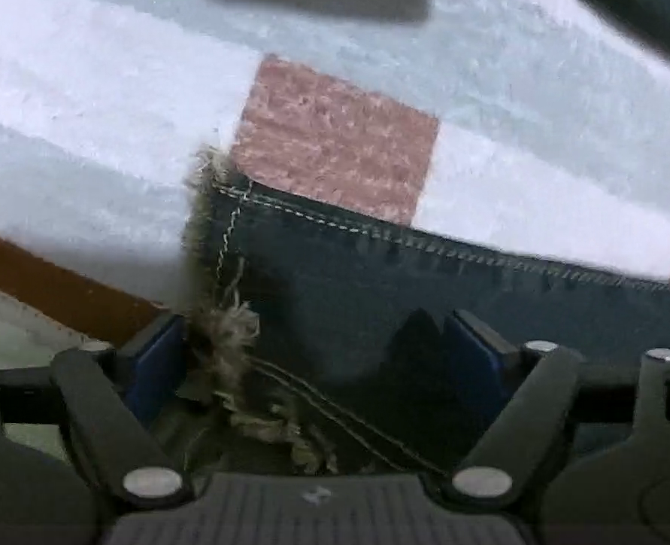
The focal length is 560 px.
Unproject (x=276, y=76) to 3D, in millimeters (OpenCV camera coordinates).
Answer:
(-17, -55, 153)

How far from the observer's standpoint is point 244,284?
15.3 centimetres

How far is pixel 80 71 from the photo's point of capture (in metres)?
0.141

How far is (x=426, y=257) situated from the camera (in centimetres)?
16.3

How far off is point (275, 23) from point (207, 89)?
28 millimetres

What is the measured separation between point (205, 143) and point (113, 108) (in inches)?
1.12

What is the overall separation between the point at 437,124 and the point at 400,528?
0.427 ft

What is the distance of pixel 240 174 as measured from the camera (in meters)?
0.153

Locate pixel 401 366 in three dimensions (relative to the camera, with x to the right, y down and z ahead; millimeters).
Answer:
(19, 27, 160)

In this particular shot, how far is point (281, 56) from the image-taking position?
0.153 meters

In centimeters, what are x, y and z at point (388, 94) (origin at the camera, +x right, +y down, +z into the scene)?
(1.6, -5.2, 16.0)

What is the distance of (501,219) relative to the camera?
171 millimetres

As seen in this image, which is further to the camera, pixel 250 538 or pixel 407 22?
pixel 407 22

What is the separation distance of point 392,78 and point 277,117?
0.037m

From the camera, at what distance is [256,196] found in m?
0.153

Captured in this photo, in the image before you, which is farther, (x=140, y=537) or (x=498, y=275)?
(x=498, y=275)

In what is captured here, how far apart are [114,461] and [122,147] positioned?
0.102 metres

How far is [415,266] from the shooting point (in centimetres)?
16.2

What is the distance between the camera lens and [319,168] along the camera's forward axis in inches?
6.21

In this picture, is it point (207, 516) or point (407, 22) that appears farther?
point (407, 22)

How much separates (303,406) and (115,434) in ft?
0.275
